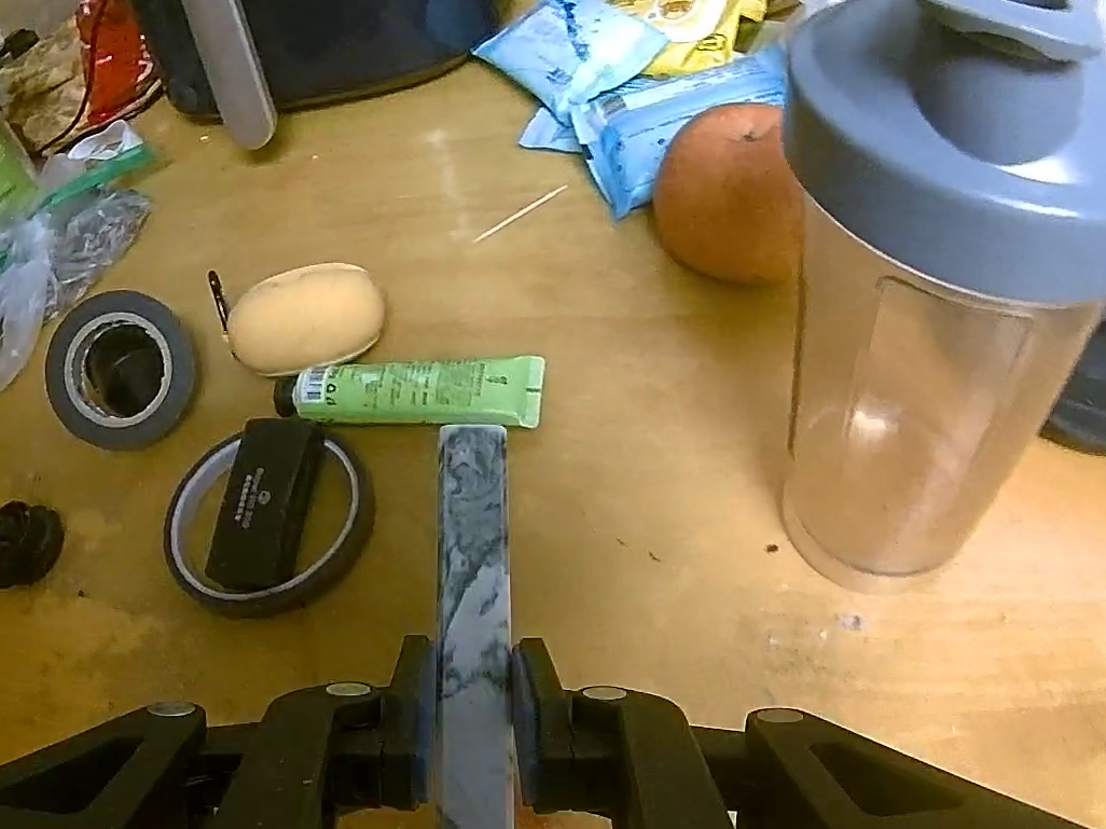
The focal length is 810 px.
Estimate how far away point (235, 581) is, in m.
0.293
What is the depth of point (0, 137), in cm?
48.4
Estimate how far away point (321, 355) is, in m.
0.337
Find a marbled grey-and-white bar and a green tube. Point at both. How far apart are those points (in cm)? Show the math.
Marbled grey-and-white bar: at (472, 742), depth ~ 12.3 cm
Green tube: at (406, 391), depth ~ 32.1 cm
Difference across the image ~ 7.7 cm
Depth difference = 32.1 - 12.3 = 19.8 cm
Straight-line distance = sqrt(difference across the image**2 + depth difference**2) = sqrt(7.7**2 + 19.8**2) = 21.2 cm
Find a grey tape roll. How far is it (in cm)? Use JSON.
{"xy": [101, 318], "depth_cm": 33.9}
